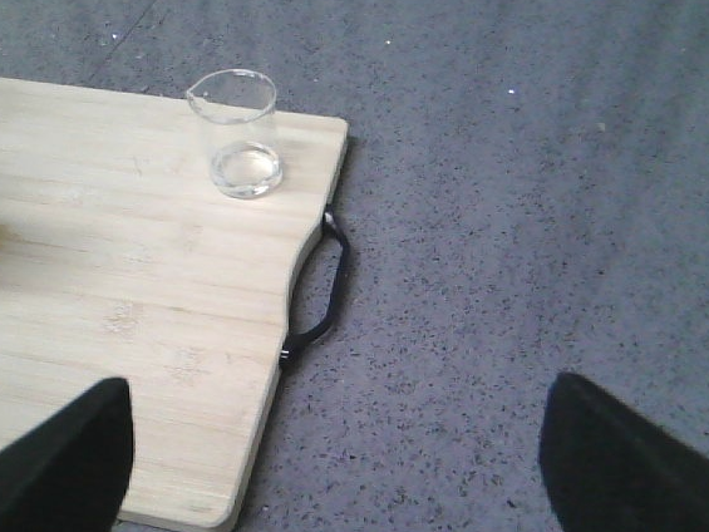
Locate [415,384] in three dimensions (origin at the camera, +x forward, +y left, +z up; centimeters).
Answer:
(31.0, -3.1, -5.9)

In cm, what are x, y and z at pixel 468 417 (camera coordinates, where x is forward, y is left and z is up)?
(30.0, -5.5, -7.3)

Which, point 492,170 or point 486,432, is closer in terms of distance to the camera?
point 486,432

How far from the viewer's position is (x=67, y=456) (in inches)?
3.47

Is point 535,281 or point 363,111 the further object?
point 363,111

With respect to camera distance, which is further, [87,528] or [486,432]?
[486,432]

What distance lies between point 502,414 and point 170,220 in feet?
0.695

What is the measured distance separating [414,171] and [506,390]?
16.9 centimetres

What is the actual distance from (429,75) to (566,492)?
1.405 ft

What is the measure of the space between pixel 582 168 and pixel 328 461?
26.6 centimetres

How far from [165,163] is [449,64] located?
24.8 cm

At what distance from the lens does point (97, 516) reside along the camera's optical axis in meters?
0.099

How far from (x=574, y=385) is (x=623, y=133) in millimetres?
388

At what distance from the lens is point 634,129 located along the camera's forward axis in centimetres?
44.9

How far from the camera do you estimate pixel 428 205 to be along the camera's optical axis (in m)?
0.394

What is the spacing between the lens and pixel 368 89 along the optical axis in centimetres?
47.6

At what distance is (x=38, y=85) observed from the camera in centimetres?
44.3

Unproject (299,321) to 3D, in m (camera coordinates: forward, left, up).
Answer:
(0.333, 0.030, -0.030)

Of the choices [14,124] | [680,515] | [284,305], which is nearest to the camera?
[680,515]

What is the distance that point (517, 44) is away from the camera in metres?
0.522

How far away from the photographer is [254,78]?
348mm

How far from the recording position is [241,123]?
1.076 feet

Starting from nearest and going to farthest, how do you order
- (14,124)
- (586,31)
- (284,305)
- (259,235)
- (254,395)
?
(254,395) < (284,305) < (259,235) < (14,124) < (586,31)
